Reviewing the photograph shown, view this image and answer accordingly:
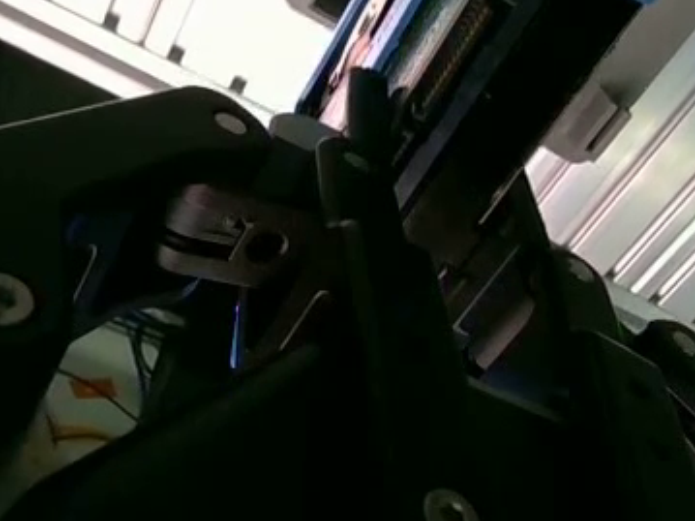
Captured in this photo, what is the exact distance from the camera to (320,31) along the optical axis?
426mm

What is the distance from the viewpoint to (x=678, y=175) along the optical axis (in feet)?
1.541

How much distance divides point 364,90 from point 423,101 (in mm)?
15

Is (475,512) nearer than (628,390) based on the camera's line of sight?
Yes

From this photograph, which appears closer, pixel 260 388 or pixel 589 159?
pixel 260 388

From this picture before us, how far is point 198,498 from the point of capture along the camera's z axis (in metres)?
0.068

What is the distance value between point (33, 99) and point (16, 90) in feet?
0.103

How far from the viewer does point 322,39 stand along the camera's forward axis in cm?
42.8

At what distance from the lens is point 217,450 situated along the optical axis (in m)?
0.073

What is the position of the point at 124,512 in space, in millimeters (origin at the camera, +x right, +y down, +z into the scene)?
(-18, 21, 64)

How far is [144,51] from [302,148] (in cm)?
34.8

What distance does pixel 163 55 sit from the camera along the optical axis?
439 mm

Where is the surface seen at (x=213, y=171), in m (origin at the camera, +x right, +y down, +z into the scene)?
(-0.019, -0.012, 0.107)

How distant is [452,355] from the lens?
0.088 m

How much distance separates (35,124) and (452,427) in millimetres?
62

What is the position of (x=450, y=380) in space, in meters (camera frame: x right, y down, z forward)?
(0.011, 0.013, 0.084)

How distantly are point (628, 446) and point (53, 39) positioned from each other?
0.428 meters

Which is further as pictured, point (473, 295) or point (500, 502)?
point (473, 295)

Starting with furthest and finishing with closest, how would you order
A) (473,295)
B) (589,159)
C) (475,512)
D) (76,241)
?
(589,159)
(473,295)
(76,241)
(475,512)

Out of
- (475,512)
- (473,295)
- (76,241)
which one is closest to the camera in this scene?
(475,512)

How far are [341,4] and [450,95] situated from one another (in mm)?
284

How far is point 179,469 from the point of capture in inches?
2.75

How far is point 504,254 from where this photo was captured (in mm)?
137
